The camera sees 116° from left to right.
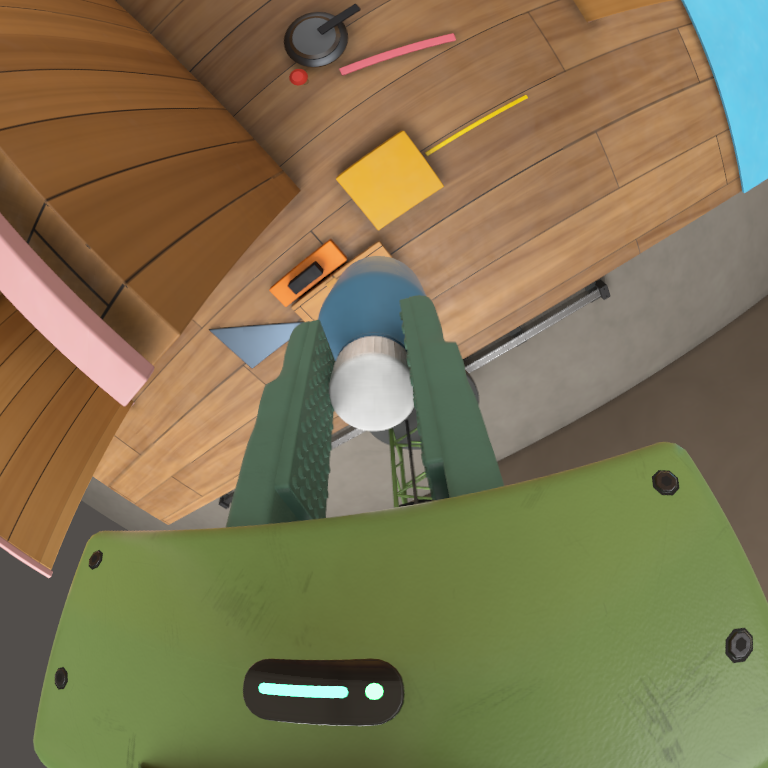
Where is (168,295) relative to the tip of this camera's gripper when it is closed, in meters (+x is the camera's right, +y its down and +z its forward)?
(-0.135, -0.032, 0.072)

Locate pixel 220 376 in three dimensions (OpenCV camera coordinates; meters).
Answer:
(-0.393, -0.018, 0.850)

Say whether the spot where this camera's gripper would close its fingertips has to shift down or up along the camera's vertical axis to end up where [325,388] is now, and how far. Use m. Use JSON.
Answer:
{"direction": "down", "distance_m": 0.027}

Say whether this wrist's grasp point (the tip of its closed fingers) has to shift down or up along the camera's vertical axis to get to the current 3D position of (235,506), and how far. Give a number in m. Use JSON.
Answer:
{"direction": "down", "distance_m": 0.051}

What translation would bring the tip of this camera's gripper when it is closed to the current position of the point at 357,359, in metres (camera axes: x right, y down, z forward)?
(-0.001, 0.019, -0.032)

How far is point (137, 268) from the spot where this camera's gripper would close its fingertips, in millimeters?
168

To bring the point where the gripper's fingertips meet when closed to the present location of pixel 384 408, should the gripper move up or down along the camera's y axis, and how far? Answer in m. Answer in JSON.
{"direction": "down", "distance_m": 0.034}

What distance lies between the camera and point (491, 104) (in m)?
0.507

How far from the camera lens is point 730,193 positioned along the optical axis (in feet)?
1.823

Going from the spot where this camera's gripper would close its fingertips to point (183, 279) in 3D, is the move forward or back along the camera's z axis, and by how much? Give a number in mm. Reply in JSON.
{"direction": "forward", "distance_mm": 92}

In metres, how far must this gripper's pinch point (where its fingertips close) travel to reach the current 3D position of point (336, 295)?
0.024

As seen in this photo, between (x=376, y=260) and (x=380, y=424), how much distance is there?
110mm

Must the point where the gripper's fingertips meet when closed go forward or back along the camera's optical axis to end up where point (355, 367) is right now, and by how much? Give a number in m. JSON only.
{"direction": "back", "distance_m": 0.031}

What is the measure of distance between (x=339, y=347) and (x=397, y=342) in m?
0.030

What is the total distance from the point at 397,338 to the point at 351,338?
0.017 meters

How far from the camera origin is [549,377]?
1.801 meters

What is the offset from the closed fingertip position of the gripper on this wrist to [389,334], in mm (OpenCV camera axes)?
(9, 8, -5)

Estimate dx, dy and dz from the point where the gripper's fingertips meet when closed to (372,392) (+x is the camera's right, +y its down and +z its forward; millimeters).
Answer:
(3, 29, -27)

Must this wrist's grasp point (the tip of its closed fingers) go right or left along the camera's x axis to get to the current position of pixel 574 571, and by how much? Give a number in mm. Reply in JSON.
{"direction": "right", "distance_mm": 28}

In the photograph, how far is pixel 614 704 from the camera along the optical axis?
2.3 centimetres
